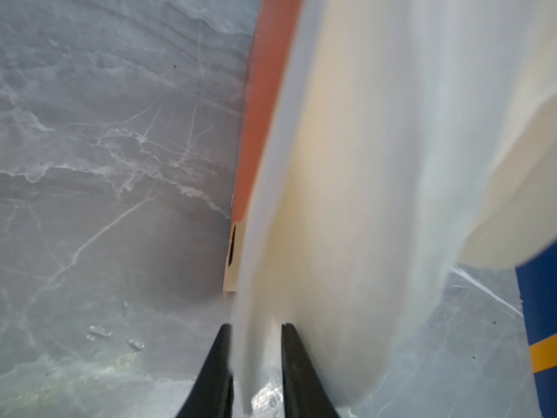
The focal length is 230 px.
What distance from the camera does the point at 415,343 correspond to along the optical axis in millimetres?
168

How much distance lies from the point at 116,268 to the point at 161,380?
56mm

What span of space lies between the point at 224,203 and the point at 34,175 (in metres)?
0.09

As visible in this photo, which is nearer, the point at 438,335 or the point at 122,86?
the point at 122,86

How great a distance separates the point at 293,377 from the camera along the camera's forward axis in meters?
0.07

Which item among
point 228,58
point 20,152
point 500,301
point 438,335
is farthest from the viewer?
point 500,301

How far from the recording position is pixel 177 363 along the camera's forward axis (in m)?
0.12

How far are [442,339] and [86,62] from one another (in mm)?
266

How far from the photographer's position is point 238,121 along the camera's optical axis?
128 mm

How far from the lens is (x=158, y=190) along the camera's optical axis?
113 millimetres

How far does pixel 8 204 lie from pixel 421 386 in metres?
0.25

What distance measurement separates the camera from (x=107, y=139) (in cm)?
10.6

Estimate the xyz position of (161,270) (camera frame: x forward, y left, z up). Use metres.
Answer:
(0.114, 0.059, -0.028)

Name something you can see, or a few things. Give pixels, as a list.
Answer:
- filter [352,181]

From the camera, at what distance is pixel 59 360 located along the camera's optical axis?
0.10 meters

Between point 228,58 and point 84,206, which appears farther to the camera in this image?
point 228,58

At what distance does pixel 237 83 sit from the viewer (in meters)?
0.13

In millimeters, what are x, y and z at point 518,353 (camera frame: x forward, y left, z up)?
(205, -189, -107)
